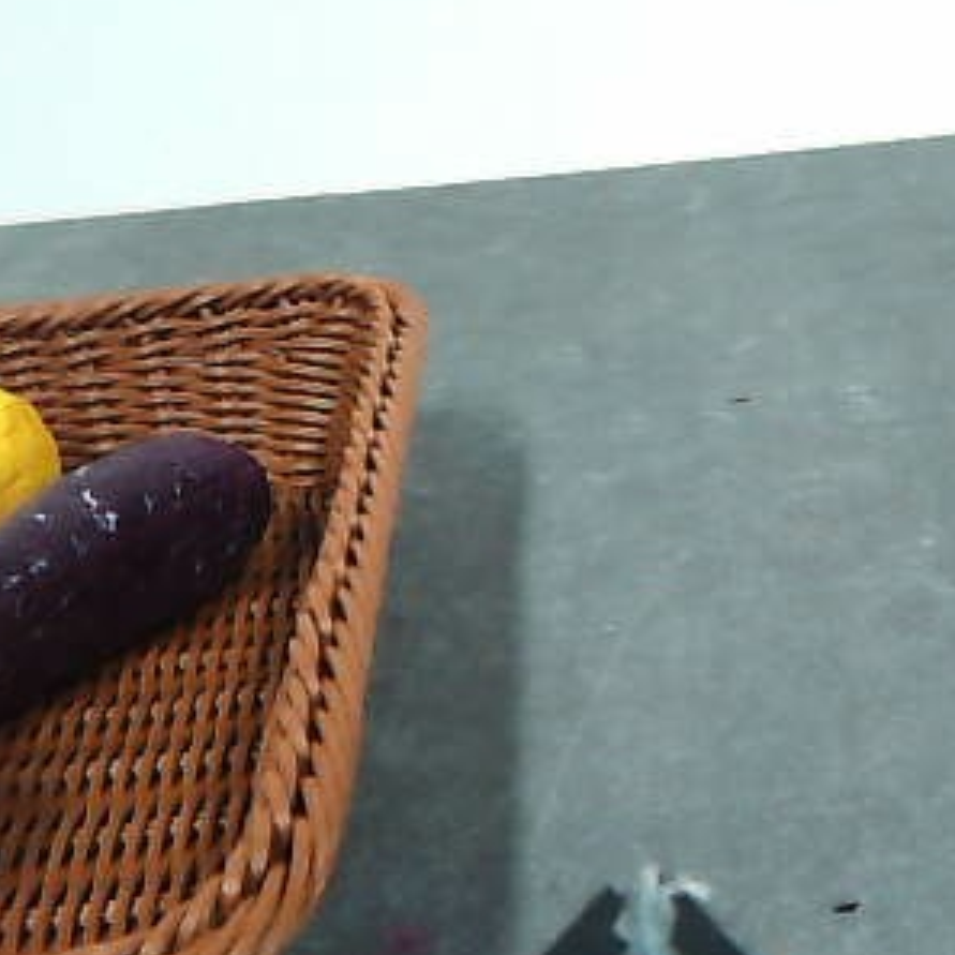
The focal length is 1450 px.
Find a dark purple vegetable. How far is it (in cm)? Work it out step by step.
Pixel: (143, 532)
Opposite edges: (7, 522), (95, 668)
Span in pixels = √((95 - 7)² + (668 - 522)²) = 170 px
Physical span ≈ 3.9 cm
Distance from the camera = focal length × physical span / span in pixels = 1450 × 3.9 / 170 = 33.3 cm
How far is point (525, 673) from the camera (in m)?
0.37
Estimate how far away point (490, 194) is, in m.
0.69
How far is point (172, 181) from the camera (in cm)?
70.2
